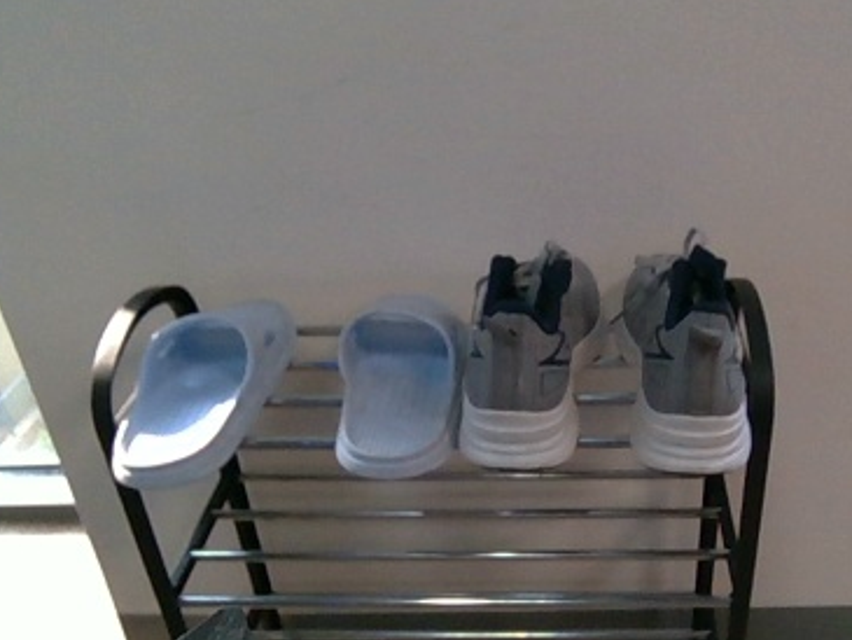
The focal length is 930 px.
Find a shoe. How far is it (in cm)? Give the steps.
Location: (540, 335)
Opposite edges: (513, 468), (553, 243)
Size in pixels = √((553 − 513)² + (468 − 243)²) = 229 px
Actual size ≈ 15.9 cm
Depth = focal length × actual size / size in pixels = 930 × 15.9 / 229 = 64.6 cm
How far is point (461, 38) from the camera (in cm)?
62.9
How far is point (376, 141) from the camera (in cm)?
66.7
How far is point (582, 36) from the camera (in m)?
0.627
